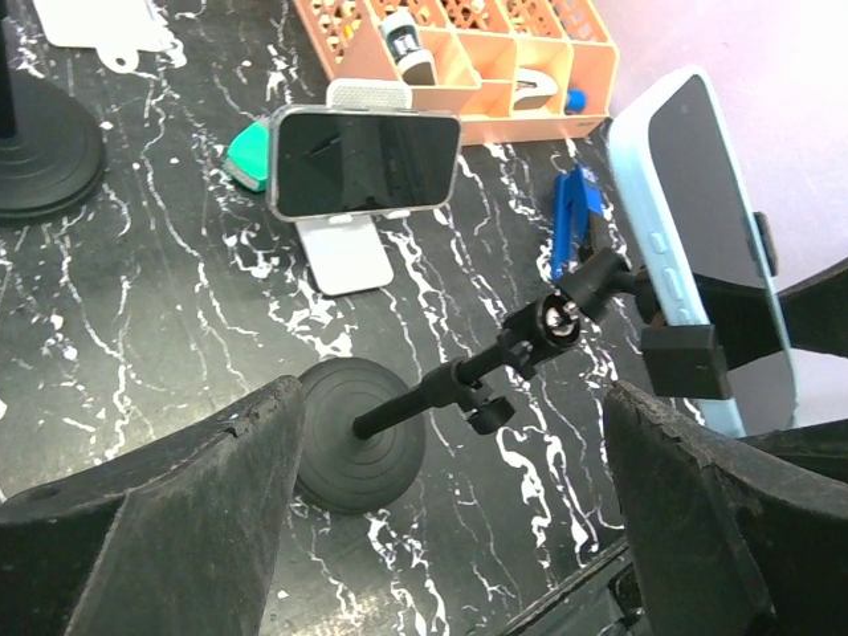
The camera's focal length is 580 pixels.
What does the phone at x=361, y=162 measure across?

7.1 cm.

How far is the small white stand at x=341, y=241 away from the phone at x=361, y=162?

8.7 cm.

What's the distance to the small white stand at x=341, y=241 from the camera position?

46.5 cm.

